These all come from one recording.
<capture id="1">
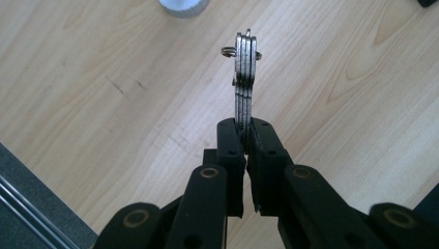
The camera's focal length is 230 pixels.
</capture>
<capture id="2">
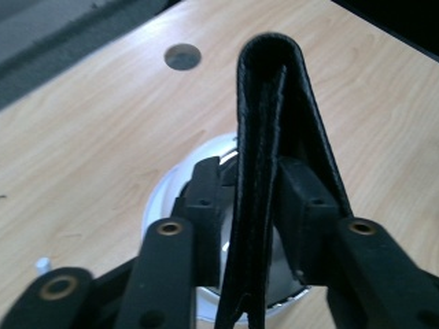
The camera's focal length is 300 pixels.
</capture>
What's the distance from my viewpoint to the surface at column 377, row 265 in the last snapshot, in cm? 6.0
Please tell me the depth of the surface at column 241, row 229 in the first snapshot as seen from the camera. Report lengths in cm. 23.7
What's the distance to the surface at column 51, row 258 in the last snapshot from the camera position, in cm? 27.8
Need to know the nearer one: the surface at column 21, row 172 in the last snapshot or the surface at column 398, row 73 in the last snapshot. surface at column 21, row 172 in the last snapshot
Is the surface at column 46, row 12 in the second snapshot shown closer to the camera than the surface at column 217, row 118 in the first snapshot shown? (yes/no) no
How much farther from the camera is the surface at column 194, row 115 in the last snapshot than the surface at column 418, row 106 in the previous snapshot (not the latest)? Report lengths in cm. 13.9
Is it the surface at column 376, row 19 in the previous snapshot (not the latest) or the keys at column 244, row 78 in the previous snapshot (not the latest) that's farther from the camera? surface at column 376, row 19 in the previous snapshot (not the latest)
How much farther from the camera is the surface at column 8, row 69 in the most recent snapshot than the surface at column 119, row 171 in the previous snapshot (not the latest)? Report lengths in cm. 81.7
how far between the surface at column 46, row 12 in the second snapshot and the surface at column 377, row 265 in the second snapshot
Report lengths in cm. 149.1
